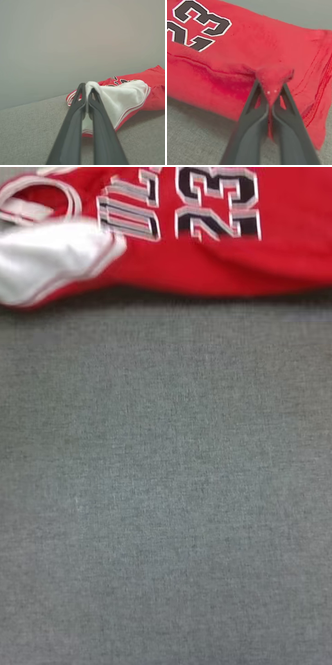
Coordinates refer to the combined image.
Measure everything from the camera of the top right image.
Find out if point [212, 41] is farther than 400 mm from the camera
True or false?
false
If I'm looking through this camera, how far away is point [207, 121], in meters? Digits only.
0.204
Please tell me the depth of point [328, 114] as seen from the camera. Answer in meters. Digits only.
0.214
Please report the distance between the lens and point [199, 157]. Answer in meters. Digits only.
0.185
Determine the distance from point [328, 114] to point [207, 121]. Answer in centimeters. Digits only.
12.1
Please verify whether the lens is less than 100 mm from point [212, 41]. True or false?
false
